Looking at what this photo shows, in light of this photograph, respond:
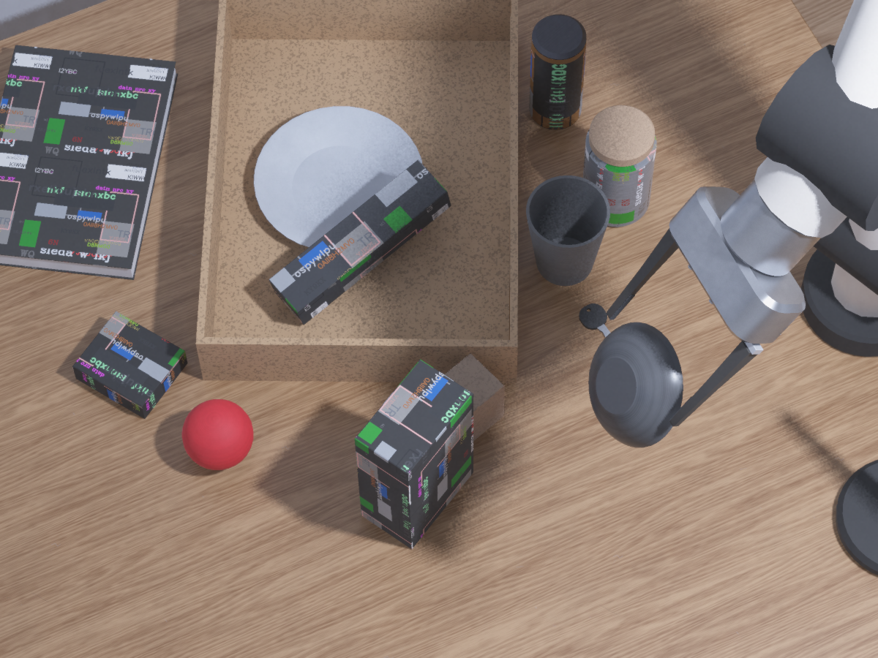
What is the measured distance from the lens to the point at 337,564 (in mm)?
2366

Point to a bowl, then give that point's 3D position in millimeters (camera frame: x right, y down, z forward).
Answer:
[636,384], at (156, 44, 2027)

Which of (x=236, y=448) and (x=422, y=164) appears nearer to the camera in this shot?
(x=236, y=448)

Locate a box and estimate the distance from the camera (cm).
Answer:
(415, 453), 223.4 cm

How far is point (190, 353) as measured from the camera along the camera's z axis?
8.107 ft

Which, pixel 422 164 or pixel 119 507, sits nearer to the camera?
pixel 119 507

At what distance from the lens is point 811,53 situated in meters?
2.628

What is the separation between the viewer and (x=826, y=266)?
2.469m

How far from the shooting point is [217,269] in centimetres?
251.1

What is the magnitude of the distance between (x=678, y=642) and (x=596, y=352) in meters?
0.378

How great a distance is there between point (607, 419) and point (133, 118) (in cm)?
73.6

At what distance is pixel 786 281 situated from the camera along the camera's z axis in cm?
193.9

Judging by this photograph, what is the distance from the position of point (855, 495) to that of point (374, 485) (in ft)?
1.476

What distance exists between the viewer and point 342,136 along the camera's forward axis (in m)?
2.573

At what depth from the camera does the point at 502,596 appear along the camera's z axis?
7.707 feet

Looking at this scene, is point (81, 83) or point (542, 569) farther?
point (81, 83)

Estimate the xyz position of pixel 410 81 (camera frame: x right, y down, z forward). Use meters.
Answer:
(-0.029, -0.252, 2.613)

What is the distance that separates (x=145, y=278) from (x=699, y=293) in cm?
54.1

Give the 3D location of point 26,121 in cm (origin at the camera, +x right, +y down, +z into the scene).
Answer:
(-41.3, -20.8, 257.1)
